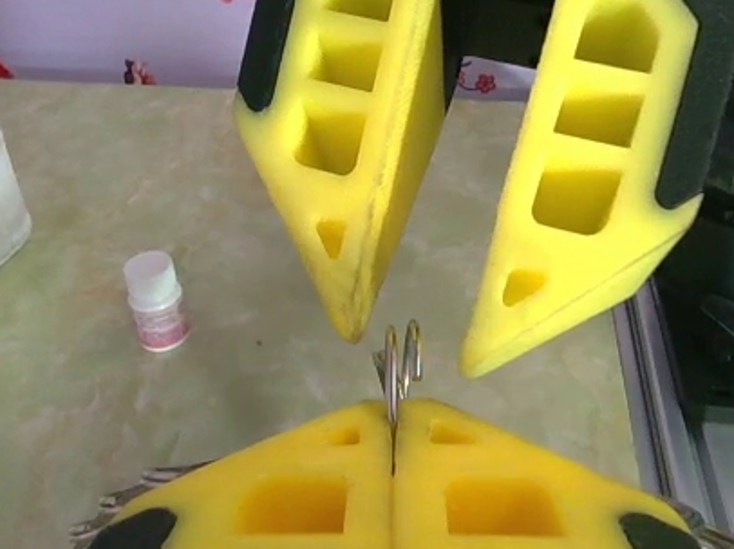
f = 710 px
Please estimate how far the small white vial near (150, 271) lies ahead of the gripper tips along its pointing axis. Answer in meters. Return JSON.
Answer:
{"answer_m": 0.231}
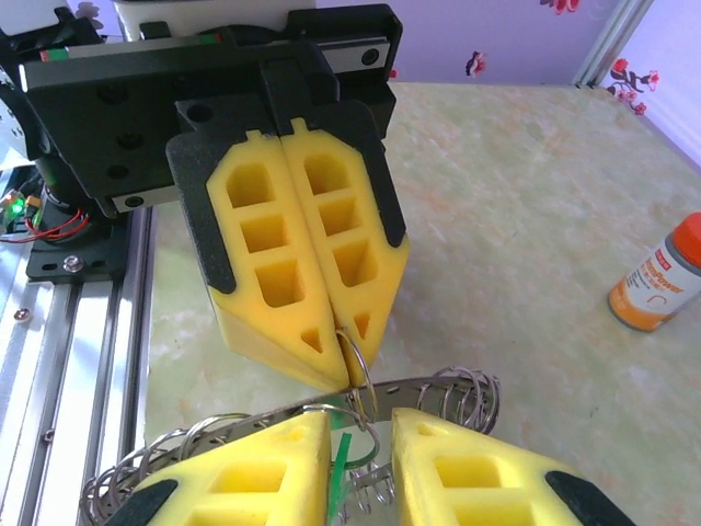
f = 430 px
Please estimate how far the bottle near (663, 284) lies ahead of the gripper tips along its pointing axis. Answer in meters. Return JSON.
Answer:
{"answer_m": 0.247}
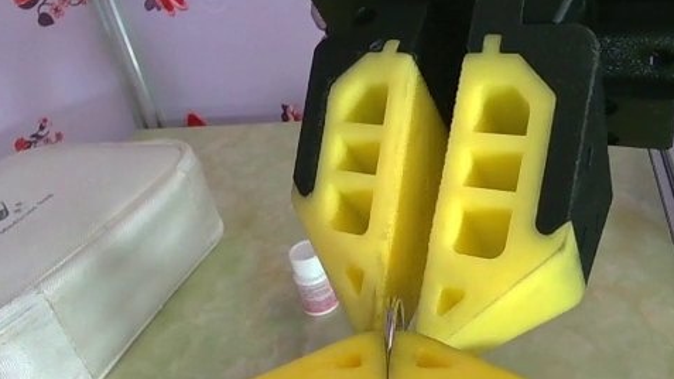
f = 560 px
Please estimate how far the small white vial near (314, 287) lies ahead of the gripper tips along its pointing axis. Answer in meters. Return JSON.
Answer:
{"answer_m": 0.231}
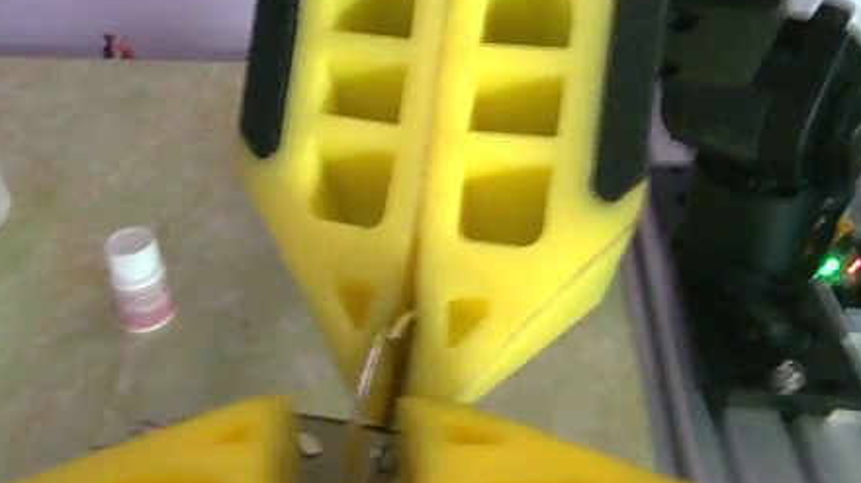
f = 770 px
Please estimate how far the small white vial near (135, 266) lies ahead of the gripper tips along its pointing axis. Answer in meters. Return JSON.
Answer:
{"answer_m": 0.238}
